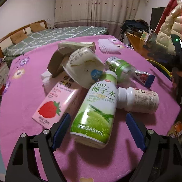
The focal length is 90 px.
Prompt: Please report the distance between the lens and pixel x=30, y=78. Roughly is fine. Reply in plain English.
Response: The depth at pixel x=30, y=78 is 0.23 m.

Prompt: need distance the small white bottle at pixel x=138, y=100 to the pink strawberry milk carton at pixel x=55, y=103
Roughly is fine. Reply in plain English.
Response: The distance of the small white bottle at pixel x=138, y=100 from the pink strawberry milk carton at pixel x=55, y=103 is about 0.14 m.

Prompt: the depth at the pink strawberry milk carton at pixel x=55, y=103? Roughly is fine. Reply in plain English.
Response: The depth at the pink strawberry milk carton at pixel x=55, y=103 is 0.13 m.

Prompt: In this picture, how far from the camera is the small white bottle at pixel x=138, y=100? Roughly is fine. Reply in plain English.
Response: Judging by eye, the small white bottle at pixel x=138, y=100 is 0.13 m from the camera.

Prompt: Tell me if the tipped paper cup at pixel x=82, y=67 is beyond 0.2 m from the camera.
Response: No

